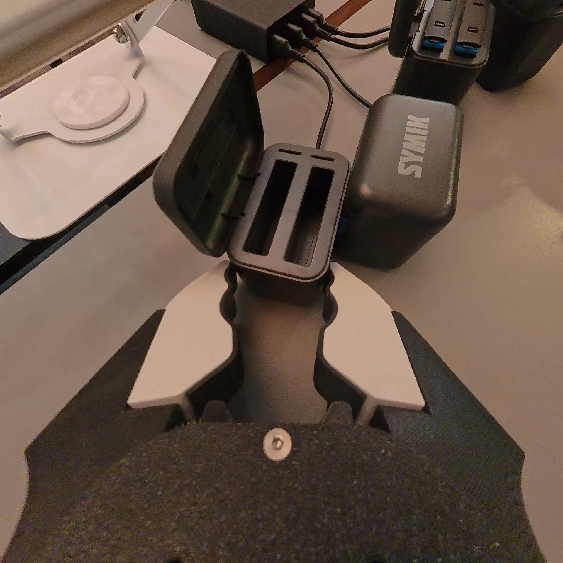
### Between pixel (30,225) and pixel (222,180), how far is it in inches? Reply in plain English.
In the real scene, pixel (222,180) and pixel (30,225) are separated by 6.6 inches, point to point.

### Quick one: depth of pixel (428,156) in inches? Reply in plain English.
The scene depth at pixel (428,156) is 4.3 inches.

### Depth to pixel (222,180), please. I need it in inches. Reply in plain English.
The camera sees pixel (222,180) at a depth of 4.1 inches.

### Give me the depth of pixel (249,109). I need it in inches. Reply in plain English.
The camera's distance to pixel (249,109) comes out to 4.3 inches.

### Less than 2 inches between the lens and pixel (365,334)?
No

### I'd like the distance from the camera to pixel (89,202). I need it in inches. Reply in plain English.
The camera is separated from pixel (89,202) by 6.9 inches.

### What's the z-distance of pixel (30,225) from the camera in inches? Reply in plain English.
The image puts pixel (30,225) at a depth of 6.7 inches.

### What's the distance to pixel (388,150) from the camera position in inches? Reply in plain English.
Pixel (388,150) appears at a camera distance of 4.3 inches.

